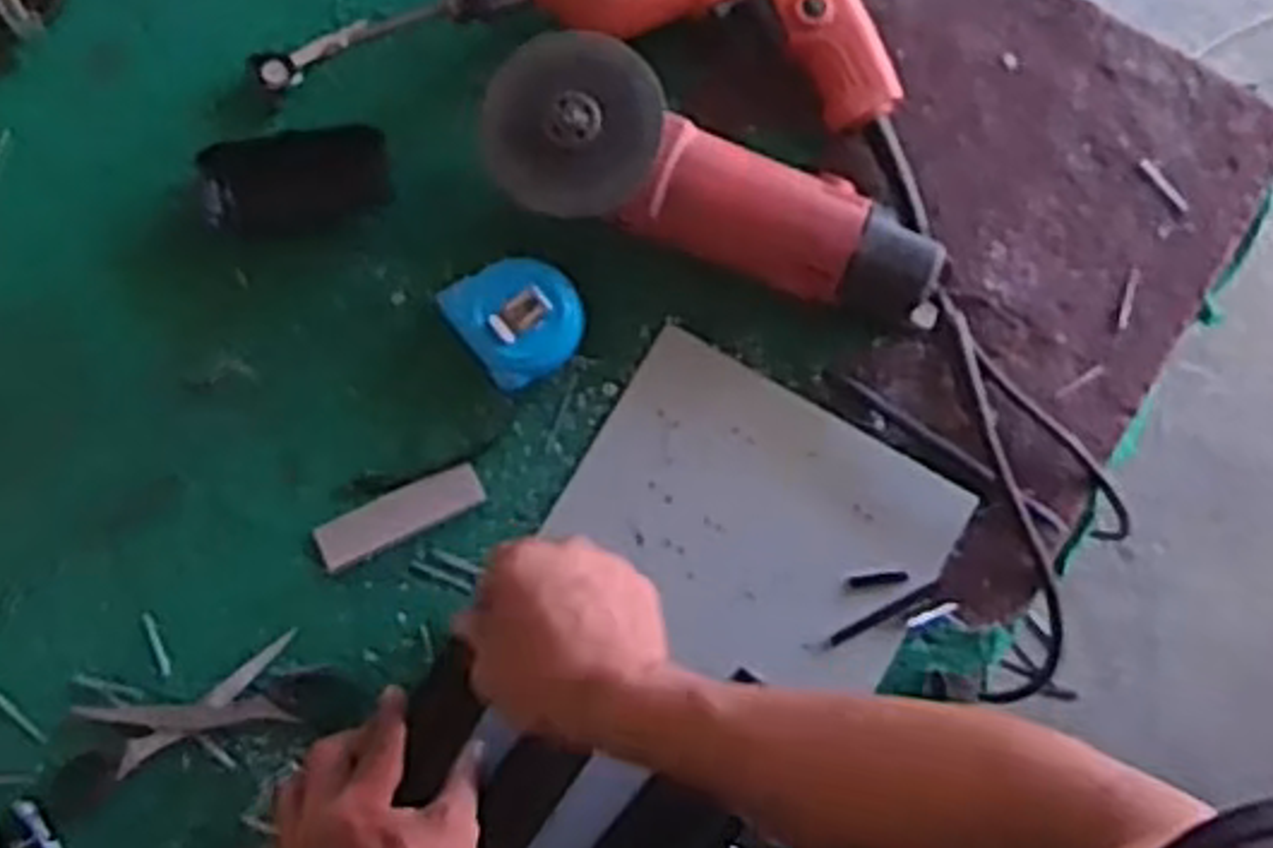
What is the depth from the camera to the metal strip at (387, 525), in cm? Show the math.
Edge pixels: (316, 555), (480, 478)
True size across the view ≈ 10.2 cm
Size in the image = √((480 − 316)² + (555 − 478)²) = 181 px
Focal length ≈ 1350 px
Distance = focal length × true size / size in the image = 1350 × 10.2 / 181 = 76.1 cm
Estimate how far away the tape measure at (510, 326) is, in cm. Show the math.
Edge pixels: (484, 268), (555, 374)
True size across the view ≈ 7.2 cm
Size in the image = √((555 − 484)² + (374 − 268)²) = 128 px
Distance = focal length × true size / size in the image = 1350 × 7.2 / 128 = 75.9 cm
